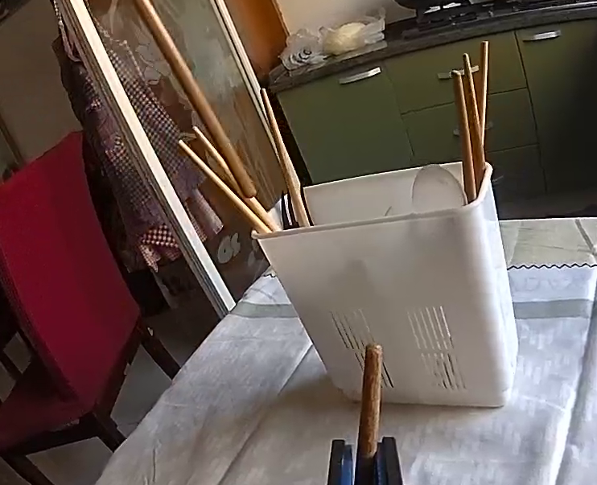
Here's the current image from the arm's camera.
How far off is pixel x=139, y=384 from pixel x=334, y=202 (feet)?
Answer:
5.9 feet
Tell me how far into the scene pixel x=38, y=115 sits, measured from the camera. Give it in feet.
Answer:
8.5 feet
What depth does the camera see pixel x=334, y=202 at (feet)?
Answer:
1.1 feet
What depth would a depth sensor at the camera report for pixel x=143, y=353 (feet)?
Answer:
6.8 feet
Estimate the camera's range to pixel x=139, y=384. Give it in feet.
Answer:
6.2 feet
